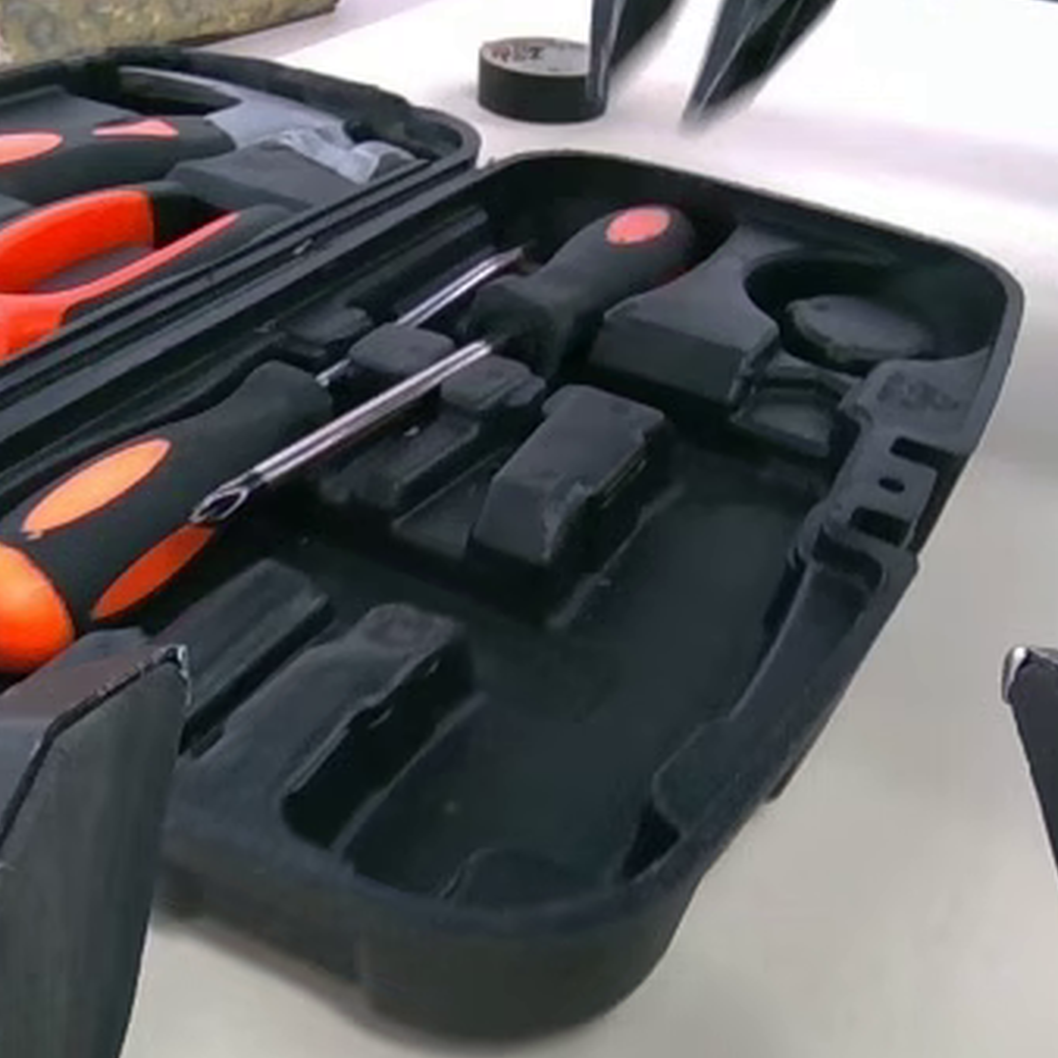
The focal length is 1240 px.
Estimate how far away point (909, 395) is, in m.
0.25
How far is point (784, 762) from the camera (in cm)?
16.1
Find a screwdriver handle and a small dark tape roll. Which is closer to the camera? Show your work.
Screwdriver handle: pixel (82, 552), depth ≈ 19.4 cm
Small dark tape roll: pixel (527, 76), depth ≈ 44.6 cm
Compare the depths: 19.4 < 44.6
Answer: screwdriver handle
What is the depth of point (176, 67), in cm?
38.2
